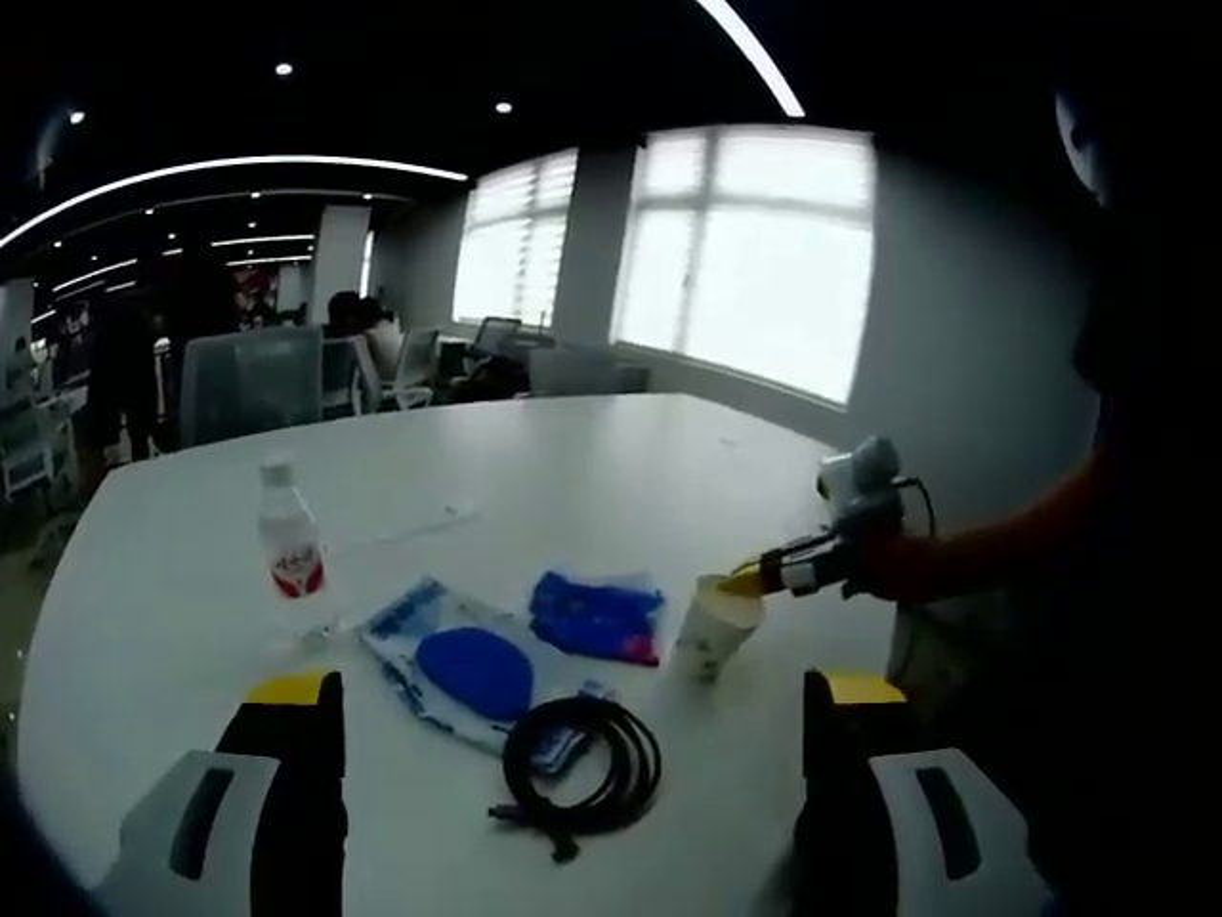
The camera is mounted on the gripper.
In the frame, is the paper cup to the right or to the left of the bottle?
right
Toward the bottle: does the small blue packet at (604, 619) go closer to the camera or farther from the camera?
closer
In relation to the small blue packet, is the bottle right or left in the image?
left
